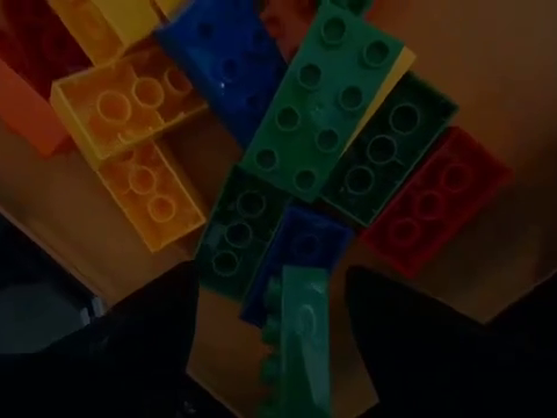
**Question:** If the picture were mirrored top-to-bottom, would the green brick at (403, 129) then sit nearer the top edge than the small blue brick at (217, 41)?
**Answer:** yes

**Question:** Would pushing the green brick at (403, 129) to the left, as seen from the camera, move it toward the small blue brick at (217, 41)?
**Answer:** yes

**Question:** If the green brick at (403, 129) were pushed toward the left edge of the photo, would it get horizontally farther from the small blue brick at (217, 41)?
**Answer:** no

